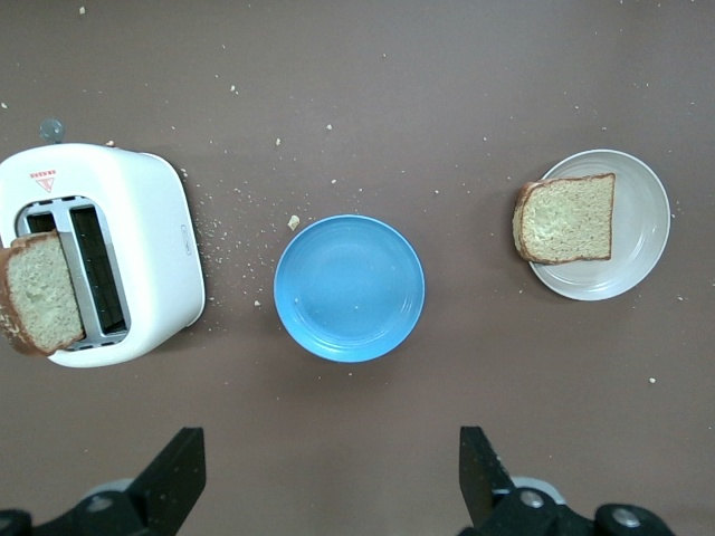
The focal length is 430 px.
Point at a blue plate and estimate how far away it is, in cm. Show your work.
Pixel: (349, 285)
Edge pixels: (274, 289), (423, 289)
Size in pixels = 423 - 274 = 149 px
True size ≈ 19.8 cm
Distance = focal length × true size / size in pixels = 430 × 19.8 / 149 = 57.1 cm
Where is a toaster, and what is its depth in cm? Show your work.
Pixel: (115, 206)
Edge pixels: (75, 143), (127, 360)
Size in pixels = √((127 - 75)² + (360 - 143)²) = 223 px
True size ≈ 21.6 cm
Distance = focal length × true size / size in pixels = 430 × 21.6 / 223 = 41.7 cm
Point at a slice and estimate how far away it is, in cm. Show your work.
Pixel: (562, 222)
Edge pixels: (562, 178), (568, 261)
Size in pixels = √((568 - 562)² + (261 - 178)²) = 83 px
True size ≈ 10.7 cm
Distance = focal length × true size / size in pixels = 430 × 10.7 / 83 = 55.4 cm
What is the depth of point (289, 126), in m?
0.557
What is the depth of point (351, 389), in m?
0.620
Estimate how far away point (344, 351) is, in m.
0.593
